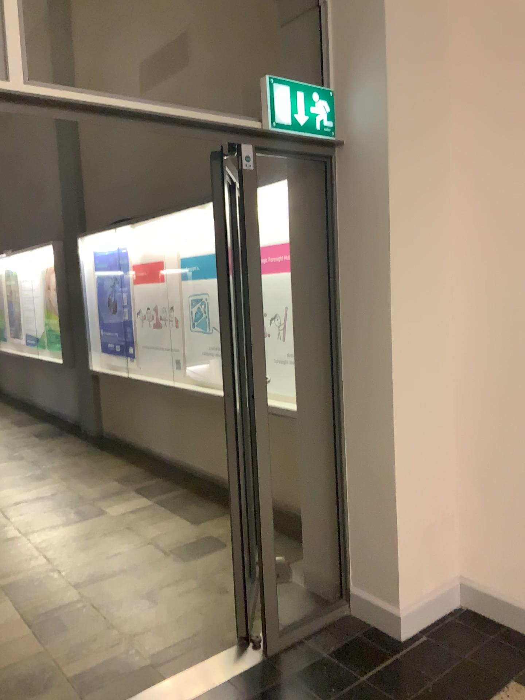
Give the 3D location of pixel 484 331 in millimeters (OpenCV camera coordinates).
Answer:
(981, -50, 2574)

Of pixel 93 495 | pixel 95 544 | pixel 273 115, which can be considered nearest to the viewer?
pixel 273 115

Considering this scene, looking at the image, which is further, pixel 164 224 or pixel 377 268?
pixel 164 224

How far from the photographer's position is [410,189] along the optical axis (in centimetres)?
249

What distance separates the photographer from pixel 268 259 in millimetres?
3826

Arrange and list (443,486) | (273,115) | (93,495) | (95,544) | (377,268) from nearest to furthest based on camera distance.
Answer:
1. (273,115)
2. (377,268)
3. (443,486)
4. (95,544)
5. (93,495)

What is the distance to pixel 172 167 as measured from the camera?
477 centimetres

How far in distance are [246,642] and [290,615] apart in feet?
0.83

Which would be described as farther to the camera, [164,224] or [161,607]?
[164,224]

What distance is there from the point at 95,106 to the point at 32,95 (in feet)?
0.64

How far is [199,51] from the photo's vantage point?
4305 millimetres

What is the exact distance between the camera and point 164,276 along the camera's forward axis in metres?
4.86

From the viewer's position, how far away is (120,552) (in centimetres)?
352

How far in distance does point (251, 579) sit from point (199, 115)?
6.36 ft

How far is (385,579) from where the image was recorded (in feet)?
8.50

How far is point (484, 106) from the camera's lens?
245cm

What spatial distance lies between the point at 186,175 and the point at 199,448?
2.22 metres

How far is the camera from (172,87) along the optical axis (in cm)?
461

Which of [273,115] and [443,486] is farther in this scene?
[443,486]

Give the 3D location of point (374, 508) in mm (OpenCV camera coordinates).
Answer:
(504, 740, 2600)

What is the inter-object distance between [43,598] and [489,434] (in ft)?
7.77

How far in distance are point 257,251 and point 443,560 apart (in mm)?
1679

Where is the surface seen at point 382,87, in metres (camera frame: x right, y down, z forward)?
(0.49, -1.03, 2.36)
